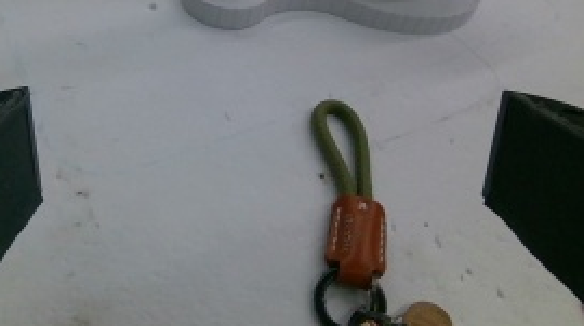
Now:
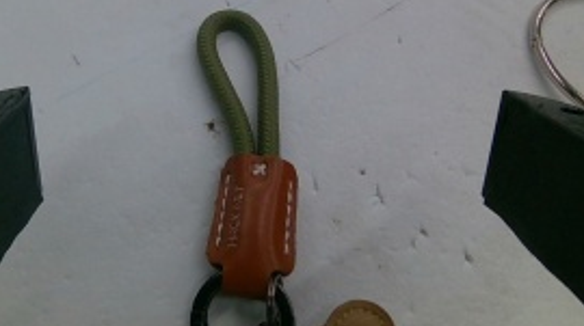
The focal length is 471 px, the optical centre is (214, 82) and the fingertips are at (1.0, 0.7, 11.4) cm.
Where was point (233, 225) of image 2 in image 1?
[346, 238]
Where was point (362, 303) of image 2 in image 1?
[429, 304]
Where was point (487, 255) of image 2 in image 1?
[514, 295]
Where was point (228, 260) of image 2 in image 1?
[343, 258]
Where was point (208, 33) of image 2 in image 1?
[321, 113]
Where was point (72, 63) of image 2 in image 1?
[224, 118]
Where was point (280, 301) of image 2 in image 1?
[378, 290]
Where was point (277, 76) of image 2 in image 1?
[369, 149]
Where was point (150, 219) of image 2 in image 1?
[281, 230]
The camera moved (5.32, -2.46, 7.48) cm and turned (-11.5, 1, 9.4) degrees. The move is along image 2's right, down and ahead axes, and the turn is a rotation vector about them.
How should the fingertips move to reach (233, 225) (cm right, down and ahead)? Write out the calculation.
Same point in image 1: (346, 238)
Lens distortion: small
Without the rotation = (346, 238) rotated by (11.5, -1, -9.4) degrees = (347, 117)
Shift in x = 347 - 233 = 114 px
Pixels from centre = 347 - 214 = 133 px
Depth = (focal length * move right - pixels from centre * move ahead) / shift = (471 * 5.32 - 133 * 7.48) / 114 = (2505.72 - 994.84) / 114 = 1510.88 / 114 = 13.3 cm
Right of the camera = (x - centre x) * depth / focal length = (233 - 214) * 13.3 / 471 = 0.5 cm
Down from the camera = (y - centre y) * depth / focal length = (225 - 82) * 13.3 / 471 = 4.0 cm
From the fingertips = (right, down, depth) - fingertips = (0.5, 4.0, 13.3) - (1.0, 0.7, 11.4) = (-0.5, 3.3, 1.9) cm
Between the fingers? no
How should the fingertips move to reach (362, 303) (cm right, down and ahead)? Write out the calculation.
Same point in image 1: (429, 304)
Lens distortion: small
Without the rotation = (429, 304) rotated by (11.5, -1, -9.4) degrees = (430, 163)
Shift in y = 163 - 303 = -140 px
Pixels from centre = 163 - 82 = 81 px
Depth = (focal length * move down - pixels from centre * move ahead) / shift = (471 * (-2.46) - 81 * 7.48) / (-140) = (-1158.66 - 605.88) / (-140) = -1764.54 / (-140) = 12.6 cm
Right of the camera = (x - centre x) * depth / focal length = (362 - 214) * 12.6 / 471 = 4.0 cm
Down from the camera = (y - centre y) * depth / focal length = (303 - 82) * 12.6 / 471 = 5.9 cm
From the fingertips = (right, down, depth) - fingertips = (4.0, 5.9, 12.6) - (1.0, 0.7, 11.4) = (3.0, 5.2, 1.2) cm
Between the fingers? no
